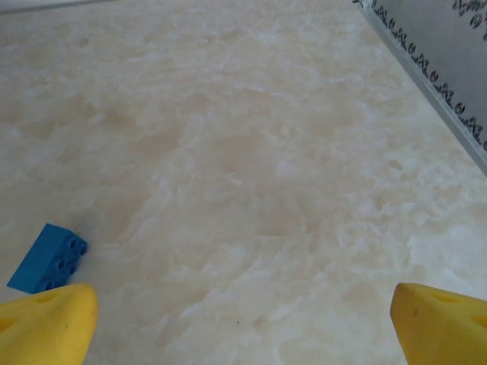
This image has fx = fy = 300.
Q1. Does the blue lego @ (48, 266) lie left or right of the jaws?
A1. left

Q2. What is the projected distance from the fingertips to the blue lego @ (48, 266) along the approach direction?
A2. 9.4 centimetres

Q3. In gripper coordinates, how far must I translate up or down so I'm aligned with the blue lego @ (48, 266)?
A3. down 6.9 centimetres

